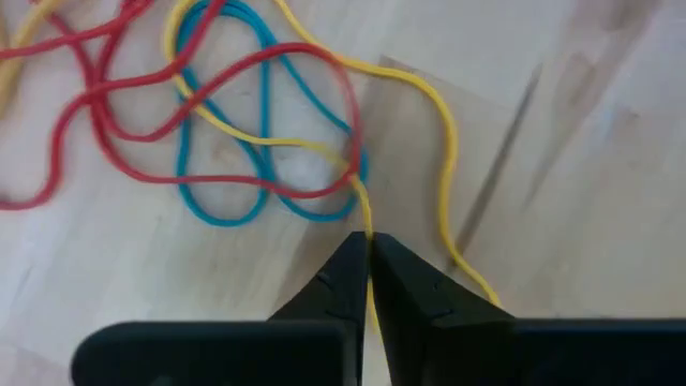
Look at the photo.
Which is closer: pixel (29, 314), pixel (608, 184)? pixel (608, 184)
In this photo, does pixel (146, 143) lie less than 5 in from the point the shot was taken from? Yes
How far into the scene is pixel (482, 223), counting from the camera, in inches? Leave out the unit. 3.3
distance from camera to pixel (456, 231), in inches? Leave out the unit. 3.4
